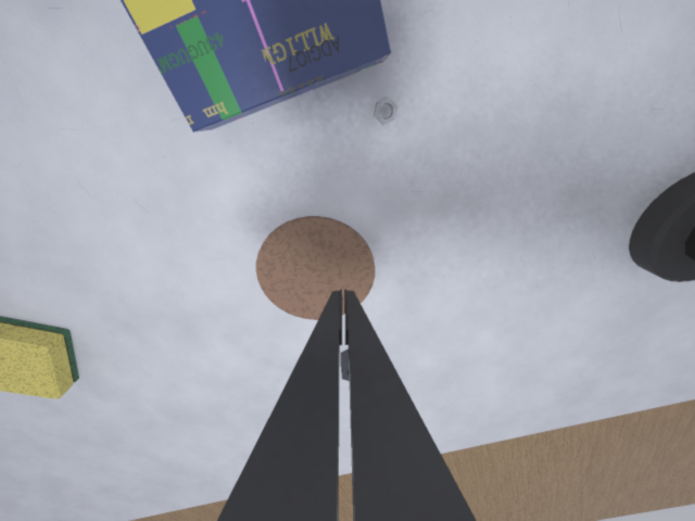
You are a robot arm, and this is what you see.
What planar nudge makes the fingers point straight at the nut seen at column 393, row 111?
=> Right: 0.032m / up: 0.083m
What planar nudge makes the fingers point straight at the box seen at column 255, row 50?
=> Left: 0.042m / up: 0.108m
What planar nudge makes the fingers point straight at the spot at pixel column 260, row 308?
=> Left: 0.074m / down: 0.072m
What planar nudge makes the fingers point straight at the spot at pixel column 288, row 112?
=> Left: 0.033m / up: 0.082m
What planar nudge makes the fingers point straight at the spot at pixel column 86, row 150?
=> Left: 0.166m / up: 0.061m
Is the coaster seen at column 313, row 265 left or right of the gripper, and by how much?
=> Left: 0.024m
